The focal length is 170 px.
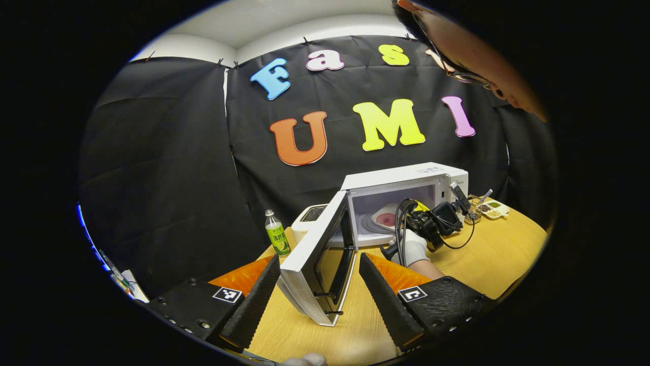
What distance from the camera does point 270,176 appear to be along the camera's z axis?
81.2cm

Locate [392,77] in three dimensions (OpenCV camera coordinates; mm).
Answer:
(392, -693, 668)

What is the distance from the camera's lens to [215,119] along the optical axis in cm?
67.4

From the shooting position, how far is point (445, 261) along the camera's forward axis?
30.8 centimetres

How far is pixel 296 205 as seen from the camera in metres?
0.825

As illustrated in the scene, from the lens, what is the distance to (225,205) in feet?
2.341

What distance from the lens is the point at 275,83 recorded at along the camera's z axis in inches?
28.99

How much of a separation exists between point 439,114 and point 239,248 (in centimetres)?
138.4

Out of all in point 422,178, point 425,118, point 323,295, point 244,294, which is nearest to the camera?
point 244,294

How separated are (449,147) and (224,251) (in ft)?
4.444

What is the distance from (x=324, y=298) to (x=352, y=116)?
0.819 m

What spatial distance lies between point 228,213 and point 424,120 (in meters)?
1.177

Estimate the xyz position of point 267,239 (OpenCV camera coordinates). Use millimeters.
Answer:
(-338, 375, 891)

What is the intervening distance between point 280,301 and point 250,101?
1039mm

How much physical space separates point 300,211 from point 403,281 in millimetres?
770

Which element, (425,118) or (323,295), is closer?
(323,295)

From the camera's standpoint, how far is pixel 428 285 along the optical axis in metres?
0.065

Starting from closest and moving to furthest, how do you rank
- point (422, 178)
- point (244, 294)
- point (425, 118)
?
point (244, 294) → point (422, 178) → point (425, 118)

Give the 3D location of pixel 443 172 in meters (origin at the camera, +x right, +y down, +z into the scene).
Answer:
(0.364, -0.045, 0.392)

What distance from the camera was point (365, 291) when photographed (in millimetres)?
299

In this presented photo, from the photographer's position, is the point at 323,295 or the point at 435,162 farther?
the point at 435,162

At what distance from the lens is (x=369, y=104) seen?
28.35 inches
